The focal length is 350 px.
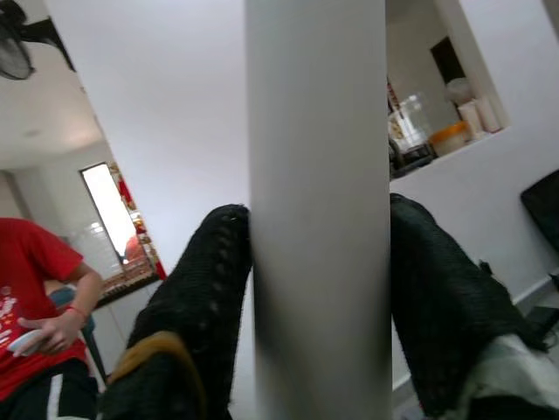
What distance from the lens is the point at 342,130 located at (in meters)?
0.072

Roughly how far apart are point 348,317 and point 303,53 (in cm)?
5.5

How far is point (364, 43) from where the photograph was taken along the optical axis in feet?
0.239

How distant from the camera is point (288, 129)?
73 mm

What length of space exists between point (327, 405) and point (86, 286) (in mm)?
1044

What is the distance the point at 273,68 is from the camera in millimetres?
74

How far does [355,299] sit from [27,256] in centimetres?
110.2

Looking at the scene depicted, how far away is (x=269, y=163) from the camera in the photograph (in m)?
0.077

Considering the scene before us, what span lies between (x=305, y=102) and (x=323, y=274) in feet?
0.116

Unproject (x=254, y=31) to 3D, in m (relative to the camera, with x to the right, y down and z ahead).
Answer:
(-0.006, -0.038, 0.077)

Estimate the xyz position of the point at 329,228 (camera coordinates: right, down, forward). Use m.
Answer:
(0.010, 0.005, 0.073)

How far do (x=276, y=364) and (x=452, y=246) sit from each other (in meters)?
0.045

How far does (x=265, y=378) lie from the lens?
0.257ft

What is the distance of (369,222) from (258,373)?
43mm

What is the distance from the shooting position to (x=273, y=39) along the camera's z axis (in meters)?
0.074

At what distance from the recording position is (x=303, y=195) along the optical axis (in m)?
0.073

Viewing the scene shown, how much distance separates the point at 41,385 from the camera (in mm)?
865

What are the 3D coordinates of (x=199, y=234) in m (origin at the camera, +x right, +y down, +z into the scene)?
(-0.018, 0.007, 0.079)
